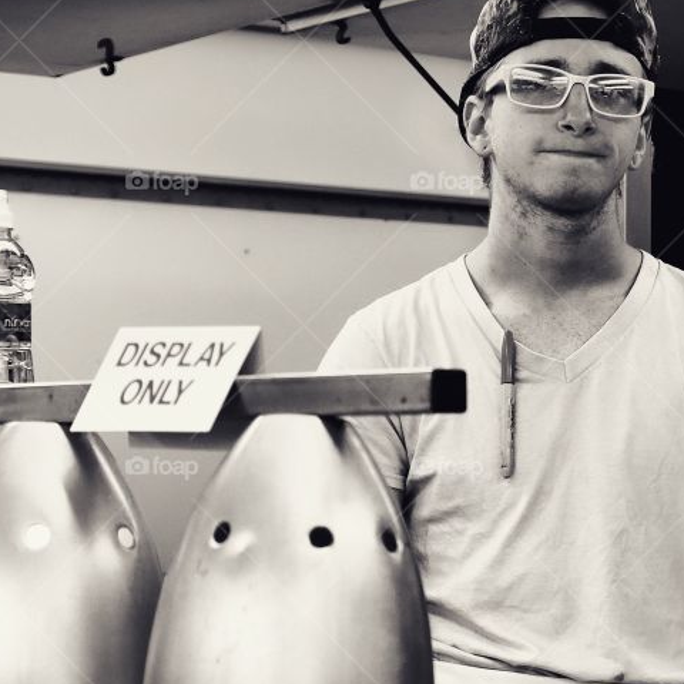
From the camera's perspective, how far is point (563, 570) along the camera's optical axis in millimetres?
1743

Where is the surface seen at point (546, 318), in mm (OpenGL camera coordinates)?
(196, 23, -1821)

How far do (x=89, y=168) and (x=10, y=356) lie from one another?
60 cm

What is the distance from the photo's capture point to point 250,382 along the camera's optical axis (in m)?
1.01

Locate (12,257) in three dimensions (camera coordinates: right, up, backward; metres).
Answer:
(-0.37, 0.10, -2.18)

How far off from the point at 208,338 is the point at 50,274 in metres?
1.61

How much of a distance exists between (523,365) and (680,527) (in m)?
0.21

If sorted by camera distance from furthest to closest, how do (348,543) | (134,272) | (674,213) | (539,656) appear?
(674,213) → (134,272) → (539,656) → (348,543)

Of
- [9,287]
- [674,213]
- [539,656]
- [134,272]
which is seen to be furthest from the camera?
[674,213]

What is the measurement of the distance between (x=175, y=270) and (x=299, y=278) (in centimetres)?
22

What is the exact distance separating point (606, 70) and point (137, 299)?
3.52ft

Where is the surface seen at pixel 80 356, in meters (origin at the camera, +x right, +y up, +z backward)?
(-0.36, -0.02, -2.65)

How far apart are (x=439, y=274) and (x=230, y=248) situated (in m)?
0.95

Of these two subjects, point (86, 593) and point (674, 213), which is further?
point (674, 213)

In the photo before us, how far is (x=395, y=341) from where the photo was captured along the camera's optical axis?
184 cm

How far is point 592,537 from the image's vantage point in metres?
1.75

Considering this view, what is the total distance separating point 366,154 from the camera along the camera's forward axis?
293 centimetres

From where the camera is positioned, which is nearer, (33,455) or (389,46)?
(33,455)

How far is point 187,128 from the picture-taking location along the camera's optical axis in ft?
8.97

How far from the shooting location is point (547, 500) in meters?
1.76

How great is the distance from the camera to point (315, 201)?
2890mm

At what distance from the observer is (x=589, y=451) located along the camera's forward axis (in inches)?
69.5

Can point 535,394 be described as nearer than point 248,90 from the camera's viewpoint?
Yes
